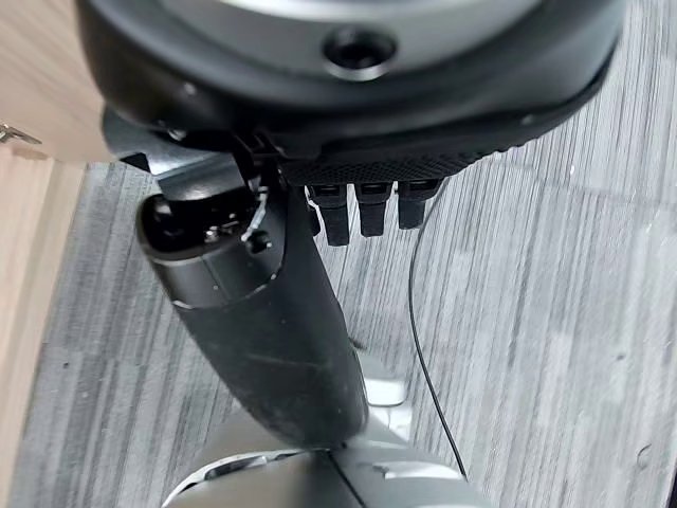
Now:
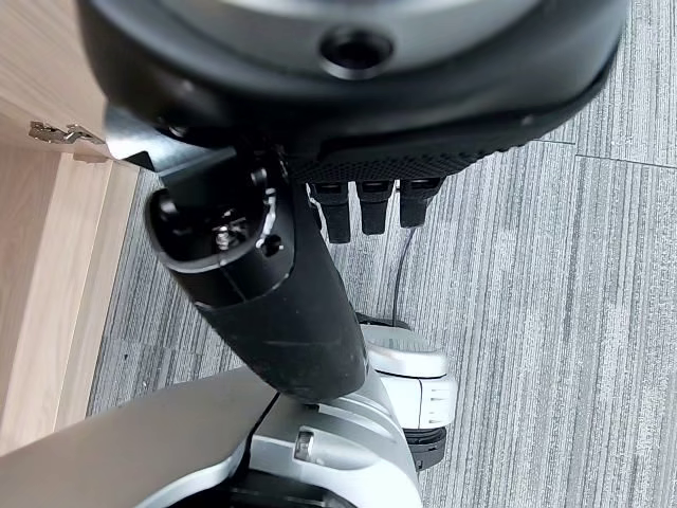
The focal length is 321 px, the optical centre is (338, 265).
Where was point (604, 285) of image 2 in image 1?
[551, 313]
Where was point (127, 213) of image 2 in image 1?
[70, 213]
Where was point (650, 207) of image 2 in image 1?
[601, 238]
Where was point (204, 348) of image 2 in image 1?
[149, 360]
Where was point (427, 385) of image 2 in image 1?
moved
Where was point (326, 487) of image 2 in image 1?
out of view
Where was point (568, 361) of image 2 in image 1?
[510, 386]
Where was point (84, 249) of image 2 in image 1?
[18, 252]
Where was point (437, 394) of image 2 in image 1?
moved
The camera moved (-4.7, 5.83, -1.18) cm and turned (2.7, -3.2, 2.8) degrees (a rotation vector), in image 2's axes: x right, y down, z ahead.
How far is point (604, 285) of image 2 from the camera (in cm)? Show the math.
In image 1: (551, 313)
Lens distortion: small
Corrected for the turn = (551, 313) rotated by (-2.7, 3.2, -2.8) degrees = (582, 319)
Disparity in y = 319 - 285 = 34 px
Pixels from centre = 319 - 265 = 54 px
Depth = (focal length · move down - pixels from centre · move ahead) / disparity = (321 · 5.83 - 54 · (-1.18)) / 34 = (1871.43 - (-63.72)) / 34 = 1935.15 / 34 = 56.9 cm
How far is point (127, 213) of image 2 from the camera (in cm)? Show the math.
In image 1: (70, 213)
Lens distortion: small
Corrected for the turn = (70, 213) rotated by (-2.7, 3.2, -2.8) degrees = (99, 242)
Disparity in y = 242 - 213 = 29 px
Pixels from centre = 242 - 265 = -23 px
Depth = (focal length · move down - pixels from centre · move ahead) / disparity = (321 · 5.83 - (-23) · (-1.18)) / 29 = (1871.43 - 27.14) / 29 = 1844.29 / 29 = 63.6 cm
